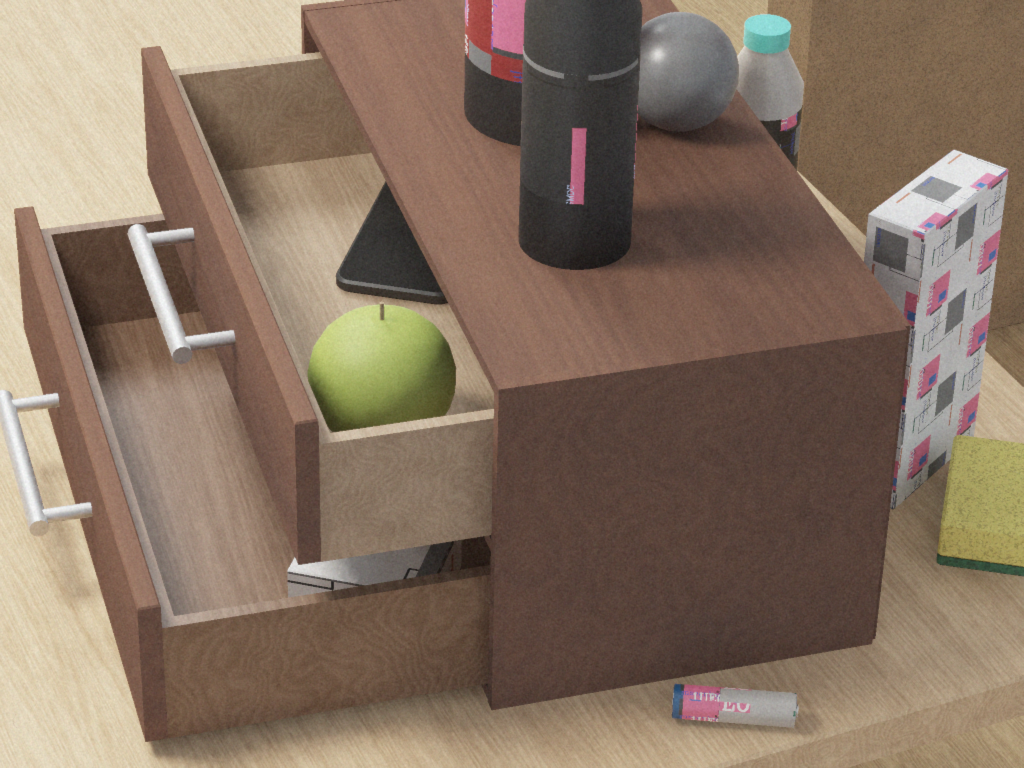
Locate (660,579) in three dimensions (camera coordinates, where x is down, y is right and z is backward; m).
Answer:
(0.103, 0.078, -1.587)

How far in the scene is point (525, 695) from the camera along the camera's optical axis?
160.5cm

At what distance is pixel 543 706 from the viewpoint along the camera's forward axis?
1.607 m

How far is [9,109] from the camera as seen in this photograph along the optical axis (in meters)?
2.136

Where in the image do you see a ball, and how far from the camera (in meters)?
(685, 72), 1.665 meters

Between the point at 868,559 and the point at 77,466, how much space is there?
443 mm

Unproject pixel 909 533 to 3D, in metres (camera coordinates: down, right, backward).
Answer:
(0.086, 0.229, -1.742)

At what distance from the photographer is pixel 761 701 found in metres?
1.588

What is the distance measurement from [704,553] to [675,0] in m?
2.303

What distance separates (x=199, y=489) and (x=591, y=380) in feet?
1.095

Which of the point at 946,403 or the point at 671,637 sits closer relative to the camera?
the point at 671,637

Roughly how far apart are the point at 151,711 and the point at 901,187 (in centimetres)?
162.3

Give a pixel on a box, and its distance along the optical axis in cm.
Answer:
[940, 301], 170.6 cm

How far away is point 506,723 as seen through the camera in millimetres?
1595

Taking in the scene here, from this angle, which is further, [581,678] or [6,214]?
[6,214]

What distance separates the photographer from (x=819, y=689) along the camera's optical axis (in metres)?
1.624

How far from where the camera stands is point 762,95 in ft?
6.453

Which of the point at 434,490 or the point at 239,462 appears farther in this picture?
the point at 239,462

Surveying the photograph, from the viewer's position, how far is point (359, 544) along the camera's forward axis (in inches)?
60.40
